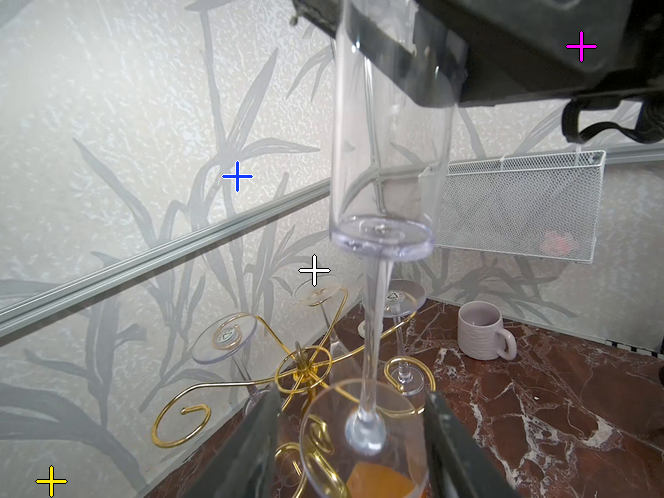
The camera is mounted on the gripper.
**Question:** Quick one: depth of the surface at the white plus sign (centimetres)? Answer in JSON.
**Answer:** {"value_cm": 85.7}

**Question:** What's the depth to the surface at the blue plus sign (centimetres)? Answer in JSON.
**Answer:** {"value_cm": 66.6}

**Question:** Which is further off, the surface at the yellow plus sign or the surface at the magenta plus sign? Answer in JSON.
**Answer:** {"value": "surface at the yellow plus sign"}

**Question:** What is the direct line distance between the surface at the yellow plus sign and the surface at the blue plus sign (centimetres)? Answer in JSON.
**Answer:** {"value_cm": 60.1}

